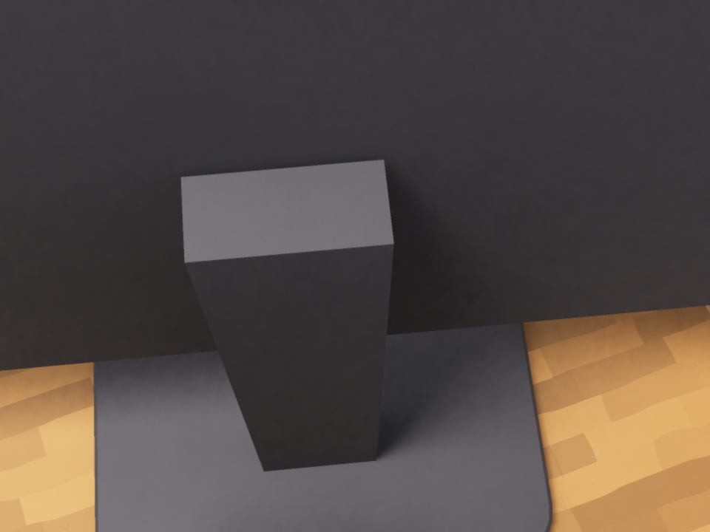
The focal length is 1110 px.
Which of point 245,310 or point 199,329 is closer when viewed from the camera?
point 245,310

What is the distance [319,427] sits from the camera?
0.469 meters

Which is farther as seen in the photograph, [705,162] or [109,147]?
[705,162]

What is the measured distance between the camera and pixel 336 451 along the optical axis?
51.4cm

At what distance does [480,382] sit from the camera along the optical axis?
21.94 inches

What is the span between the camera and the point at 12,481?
0.549m

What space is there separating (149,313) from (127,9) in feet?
0.602

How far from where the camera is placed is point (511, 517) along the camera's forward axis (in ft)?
1.746

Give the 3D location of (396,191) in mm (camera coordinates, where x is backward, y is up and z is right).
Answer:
(-324, 22, 12)

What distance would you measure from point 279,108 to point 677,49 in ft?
0.318

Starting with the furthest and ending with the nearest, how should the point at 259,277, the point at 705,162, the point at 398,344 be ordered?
the point at 398,344
the point at 705,162
the point at 259,277

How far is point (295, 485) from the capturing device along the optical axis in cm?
53.8

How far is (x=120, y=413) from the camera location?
551 millimetres

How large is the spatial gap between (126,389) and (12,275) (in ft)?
0.688

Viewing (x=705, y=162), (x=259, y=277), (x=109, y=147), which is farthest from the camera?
(x=705, y=162)

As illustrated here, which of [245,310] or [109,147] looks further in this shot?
[245,310]

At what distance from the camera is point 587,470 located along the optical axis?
551mm

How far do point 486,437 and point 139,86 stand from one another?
335 millimetres

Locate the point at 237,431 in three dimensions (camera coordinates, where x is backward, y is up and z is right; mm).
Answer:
(-548, -82, -58)

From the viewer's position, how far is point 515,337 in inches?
22.29

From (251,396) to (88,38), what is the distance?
0.662 feet

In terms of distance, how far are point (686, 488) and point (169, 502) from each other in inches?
9.96

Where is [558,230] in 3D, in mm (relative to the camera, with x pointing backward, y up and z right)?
(-363, 12, 67)
